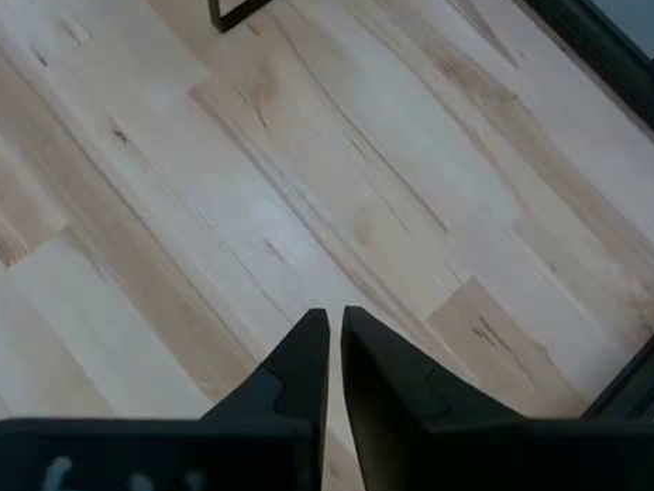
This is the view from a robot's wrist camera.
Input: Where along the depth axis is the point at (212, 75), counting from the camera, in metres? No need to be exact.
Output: About 0.31 metres
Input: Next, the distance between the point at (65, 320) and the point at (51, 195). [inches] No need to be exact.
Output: About 3 inches
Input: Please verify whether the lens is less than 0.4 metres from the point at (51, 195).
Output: Yes
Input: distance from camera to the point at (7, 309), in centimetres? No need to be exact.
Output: About 25 centimetres
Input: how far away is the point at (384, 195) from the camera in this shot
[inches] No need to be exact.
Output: About 12 inches
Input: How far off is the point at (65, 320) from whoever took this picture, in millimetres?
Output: About 256 millimetres
